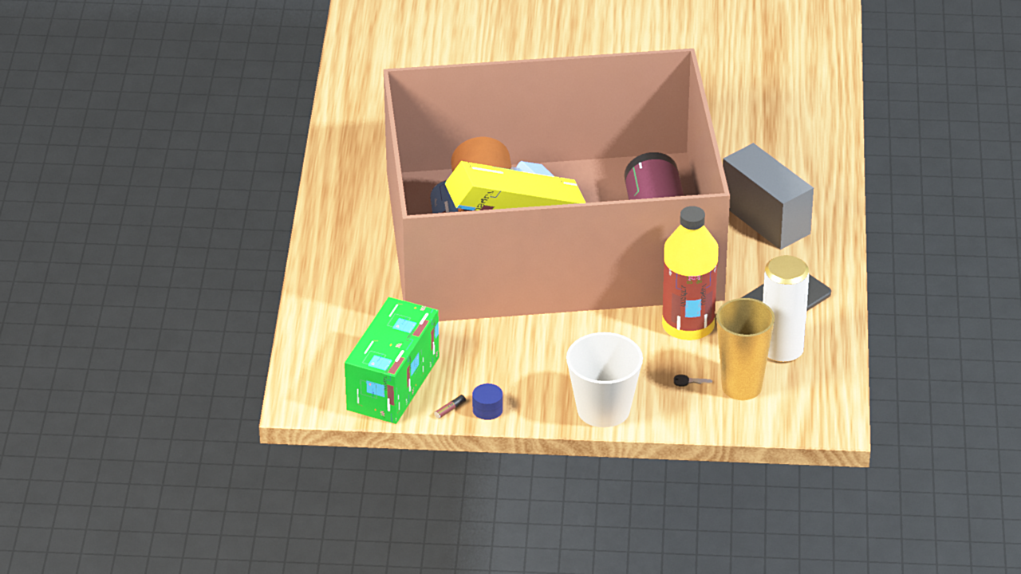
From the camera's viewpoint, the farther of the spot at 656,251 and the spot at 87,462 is the spot at 87,462.
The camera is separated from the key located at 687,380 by 4.4 metres.
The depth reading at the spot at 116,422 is 5.6 metres.
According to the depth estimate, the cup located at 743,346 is 4.3 metres from the camera.
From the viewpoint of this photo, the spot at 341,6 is 4.9 metres away.
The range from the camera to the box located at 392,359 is 4.3 metres.
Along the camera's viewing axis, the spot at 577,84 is 4.6 metres out.
